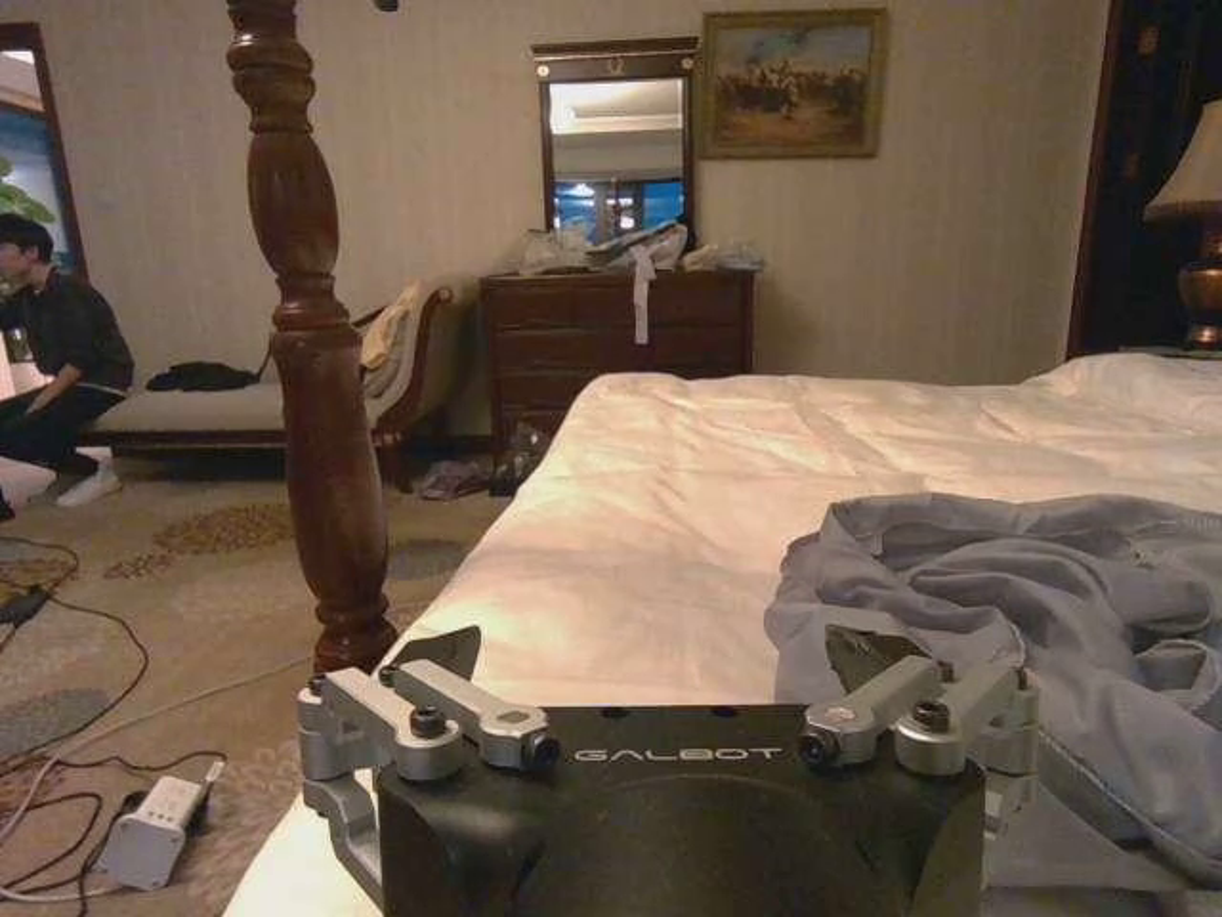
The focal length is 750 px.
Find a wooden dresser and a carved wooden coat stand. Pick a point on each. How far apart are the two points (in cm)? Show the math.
Wooden dresser: at (558, 329), depth ≈ 330.6 cm
Carved wooden coat stand: at (333, 469), depth ≈ 78.6 cm
Difference across the image ≈ 61.0 cm
Depth difference = 330.6 - 78.6 = 252.0 cm
Total distance = sqrt(difference across the image^2 + depth difference^2) = sqrt(61.0^2 + 252.0^2) = 259.3 cm
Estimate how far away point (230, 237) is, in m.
3.81
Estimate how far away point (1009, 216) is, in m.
3.55
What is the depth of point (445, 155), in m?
3.64
